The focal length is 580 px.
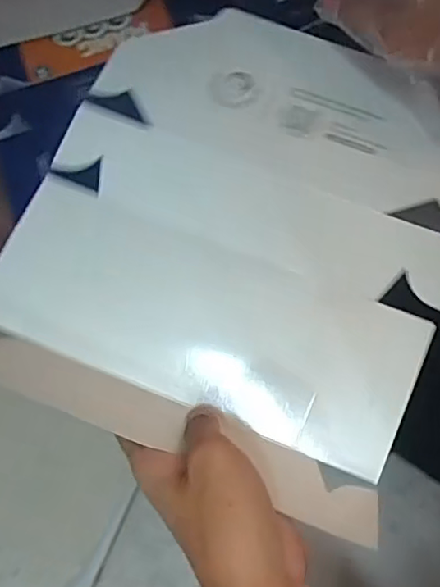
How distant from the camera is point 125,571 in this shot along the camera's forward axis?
0.648 m

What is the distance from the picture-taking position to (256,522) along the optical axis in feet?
0.898

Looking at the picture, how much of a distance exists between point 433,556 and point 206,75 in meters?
0.543

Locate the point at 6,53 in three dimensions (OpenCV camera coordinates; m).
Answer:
(-0.232, -0.264, 0.662)

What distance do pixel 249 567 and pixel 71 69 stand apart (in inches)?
21.71

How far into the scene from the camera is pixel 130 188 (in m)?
0.412

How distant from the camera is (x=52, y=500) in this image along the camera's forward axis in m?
0.663

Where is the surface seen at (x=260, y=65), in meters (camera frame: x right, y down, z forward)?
(0.031, -0.167, 0.424)

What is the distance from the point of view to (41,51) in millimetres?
649

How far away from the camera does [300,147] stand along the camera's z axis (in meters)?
0.403

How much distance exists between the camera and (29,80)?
64.8cm

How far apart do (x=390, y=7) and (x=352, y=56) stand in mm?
64

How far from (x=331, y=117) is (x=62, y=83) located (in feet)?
1.151

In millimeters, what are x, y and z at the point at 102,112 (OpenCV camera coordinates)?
(-81, -127, 415)

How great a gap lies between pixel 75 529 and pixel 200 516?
17.34 inches

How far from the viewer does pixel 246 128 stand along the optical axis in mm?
410

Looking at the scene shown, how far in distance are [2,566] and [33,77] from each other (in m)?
0.532

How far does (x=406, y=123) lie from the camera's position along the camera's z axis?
1.313 feet
